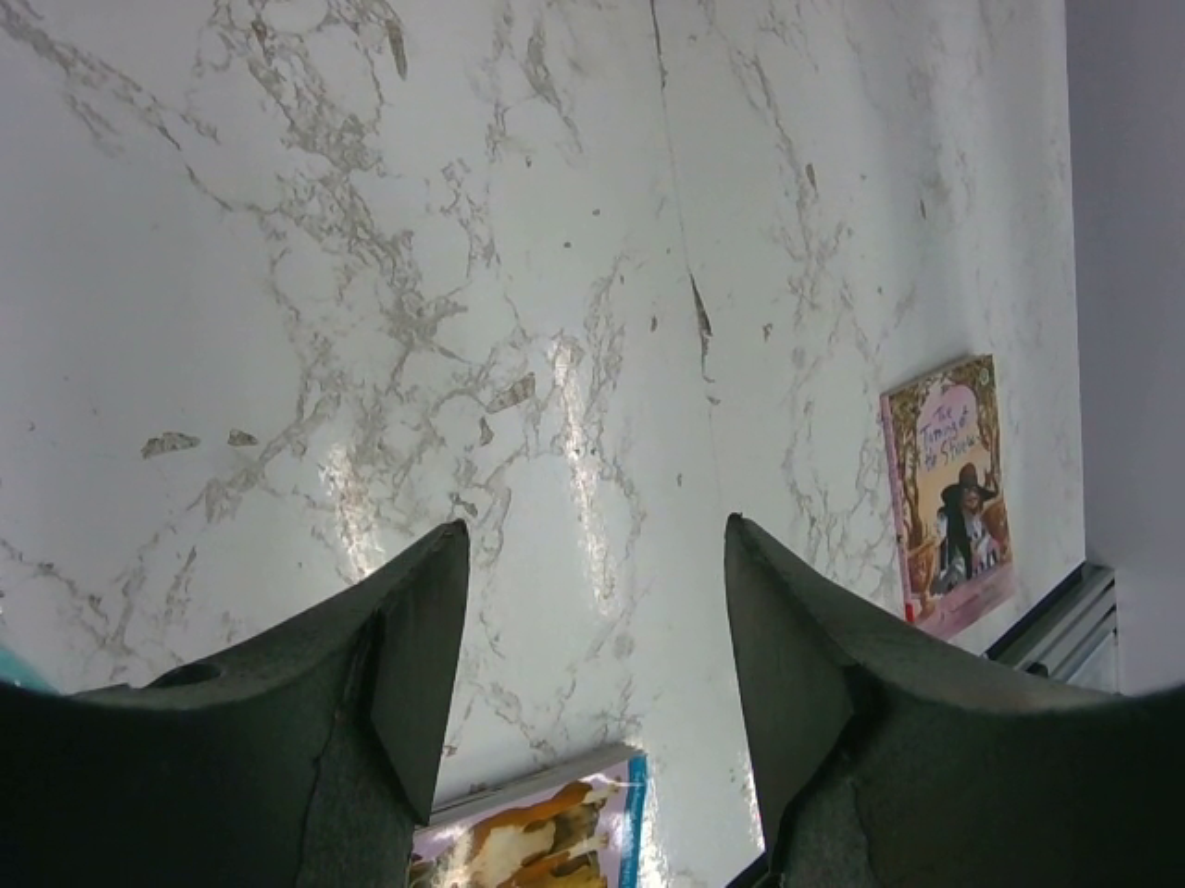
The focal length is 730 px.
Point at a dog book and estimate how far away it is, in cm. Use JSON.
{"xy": [939, 420], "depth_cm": 51.2}
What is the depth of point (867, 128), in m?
0.455
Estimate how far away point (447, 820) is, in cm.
27.9
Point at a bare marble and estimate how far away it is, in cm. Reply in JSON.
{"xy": [569, 276], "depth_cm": 31.9}
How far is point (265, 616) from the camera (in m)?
0.247
